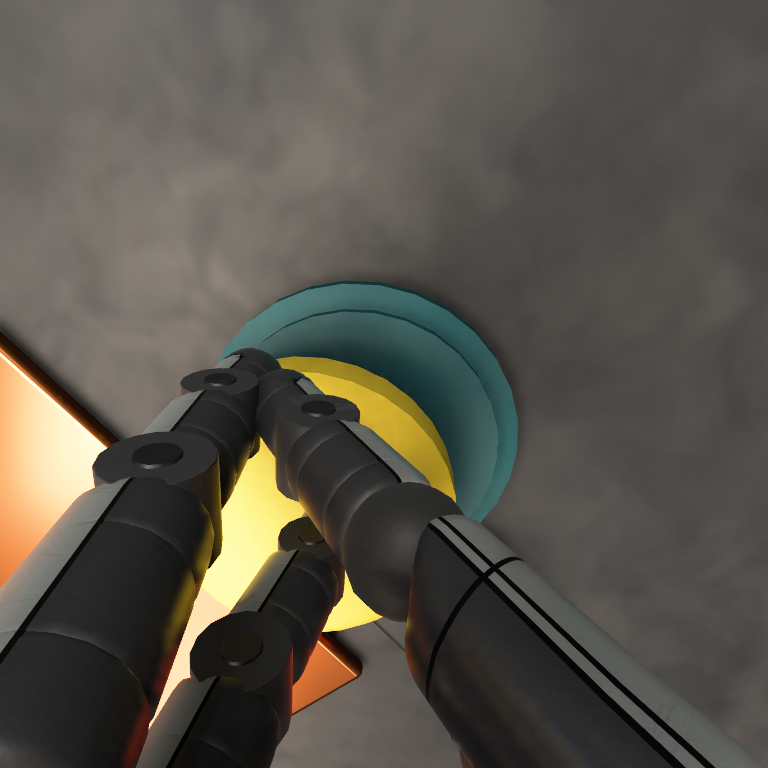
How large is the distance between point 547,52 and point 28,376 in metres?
0.203

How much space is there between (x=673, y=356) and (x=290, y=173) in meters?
0.143

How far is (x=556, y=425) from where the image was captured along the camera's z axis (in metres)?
0.195

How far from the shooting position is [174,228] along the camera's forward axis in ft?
0.581

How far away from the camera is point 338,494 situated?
0.079m

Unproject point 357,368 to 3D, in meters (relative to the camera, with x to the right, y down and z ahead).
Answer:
(-0.008, -0.005, 0.168)

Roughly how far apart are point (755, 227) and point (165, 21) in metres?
0.190

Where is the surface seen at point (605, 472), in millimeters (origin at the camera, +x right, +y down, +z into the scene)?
(84, 34, 201)

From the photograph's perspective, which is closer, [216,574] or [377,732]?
[216,574]

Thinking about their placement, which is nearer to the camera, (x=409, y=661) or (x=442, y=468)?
(x=409, y=661)

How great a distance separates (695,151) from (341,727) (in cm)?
28.3

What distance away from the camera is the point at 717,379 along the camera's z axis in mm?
185

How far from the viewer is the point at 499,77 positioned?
15.6 centimetres

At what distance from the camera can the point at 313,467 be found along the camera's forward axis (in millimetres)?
87

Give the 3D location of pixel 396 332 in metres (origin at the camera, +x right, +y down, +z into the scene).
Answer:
(0.004, -0.017, 0.173)

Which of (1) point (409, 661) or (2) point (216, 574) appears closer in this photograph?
(1) point (409, 661)

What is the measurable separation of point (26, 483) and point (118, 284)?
9.1 cm

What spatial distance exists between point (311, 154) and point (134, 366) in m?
0.100

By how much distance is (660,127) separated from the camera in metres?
0.158

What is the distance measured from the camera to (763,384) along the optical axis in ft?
0.605

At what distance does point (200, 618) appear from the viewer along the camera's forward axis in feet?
0.750

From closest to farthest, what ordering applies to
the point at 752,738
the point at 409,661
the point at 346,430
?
the point at 409,661 → the point at 346,430 → the point at 752,738

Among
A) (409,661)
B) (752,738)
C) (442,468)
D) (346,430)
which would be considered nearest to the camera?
(409,661)
